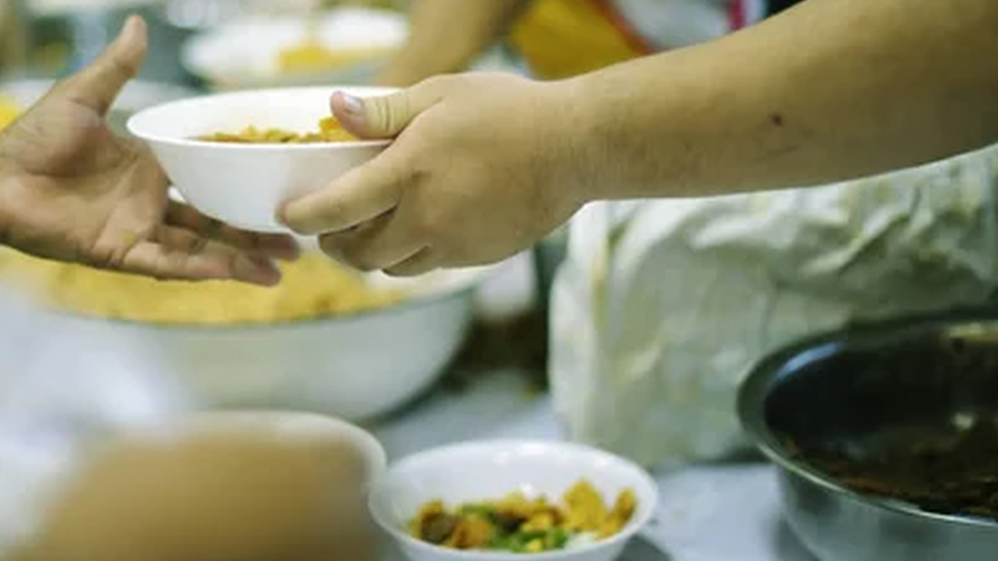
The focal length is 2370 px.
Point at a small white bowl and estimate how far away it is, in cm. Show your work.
Position in the image: (499, 483)
Endpoints: (374, 516), (656, 506)
Size in the image = √((656 - 374)² + (516 - 506)²) = 282 px
Real size ≈ 15.0 cm
Depth = focal length · real size / size in the image = 2370 · 15.0 / 282 = 126.1 cm
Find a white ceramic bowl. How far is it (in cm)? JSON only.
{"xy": [290, 351], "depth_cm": 132.0}
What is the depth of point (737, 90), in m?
1.15
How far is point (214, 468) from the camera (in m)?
0.82
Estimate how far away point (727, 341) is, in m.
1.32
